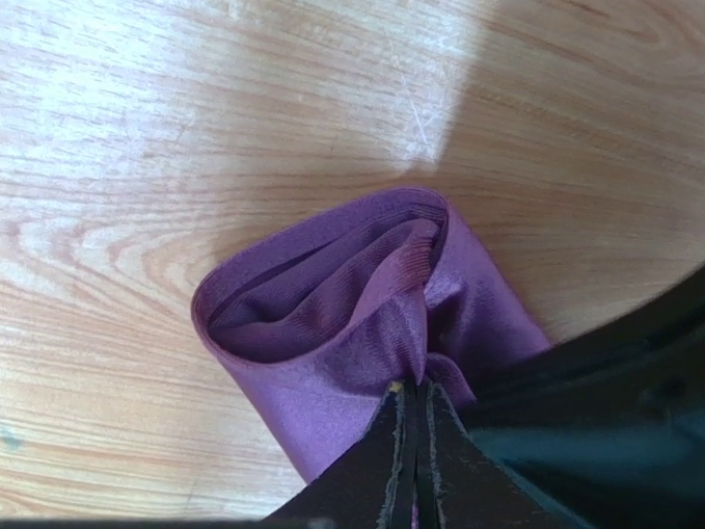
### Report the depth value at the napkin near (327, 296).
155 millimetres

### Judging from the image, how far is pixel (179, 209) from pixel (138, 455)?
76 millimetres

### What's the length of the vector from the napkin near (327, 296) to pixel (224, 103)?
47 millimetres

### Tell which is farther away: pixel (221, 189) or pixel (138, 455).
Pixel (138, 455)

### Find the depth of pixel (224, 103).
148 millimetres

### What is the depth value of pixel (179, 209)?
158 millimetres

